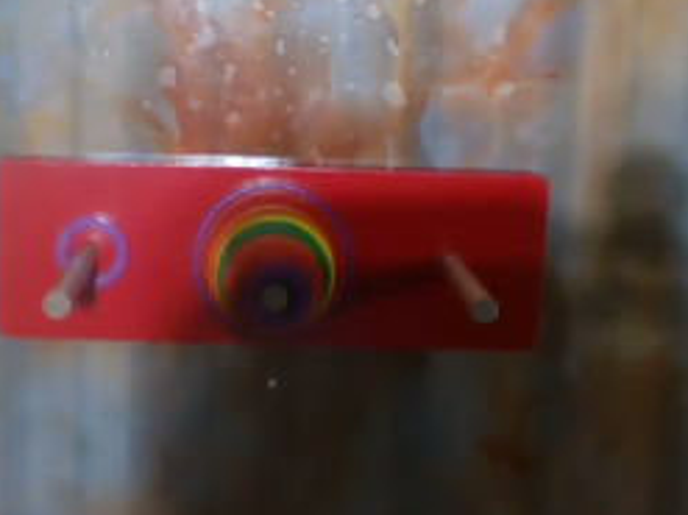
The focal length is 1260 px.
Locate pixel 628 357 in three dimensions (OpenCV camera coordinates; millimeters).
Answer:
(96, 34, 436)

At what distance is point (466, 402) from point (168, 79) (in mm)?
149

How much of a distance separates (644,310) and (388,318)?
0.289 ft

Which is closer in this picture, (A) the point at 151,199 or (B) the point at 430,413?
(A) the point at 151,199

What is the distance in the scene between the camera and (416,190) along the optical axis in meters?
0.409

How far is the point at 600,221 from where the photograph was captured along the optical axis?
1.394 ft

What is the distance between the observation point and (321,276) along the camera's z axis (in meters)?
0.368

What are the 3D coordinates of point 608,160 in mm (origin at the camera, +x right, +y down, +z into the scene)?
(86, -32, 421)

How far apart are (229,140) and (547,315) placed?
12.2 cm

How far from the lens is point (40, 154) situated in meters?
0.406

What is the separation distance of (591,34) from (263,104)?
4.23 inches

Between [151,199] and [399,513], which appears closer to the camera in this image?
[151,199]

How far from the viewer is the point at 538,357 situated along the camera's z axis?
43.3 cm

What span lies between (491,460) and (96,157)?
6.73 inches

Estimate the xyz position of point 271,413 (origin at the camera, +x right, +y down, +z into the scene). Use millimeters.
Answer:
(-25, 54, 430)

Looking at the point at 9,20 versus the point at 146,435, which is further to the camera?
the point at 146,435

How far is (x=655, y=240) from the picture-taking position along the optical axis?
42.8 cm

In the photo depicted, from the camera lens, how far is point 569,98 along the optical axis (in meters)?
0.415

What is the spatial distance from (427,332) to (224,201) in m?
0.080

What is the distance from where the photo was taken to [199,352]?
1.388 feet

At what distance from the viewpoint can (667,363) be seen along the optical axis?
1.434ft
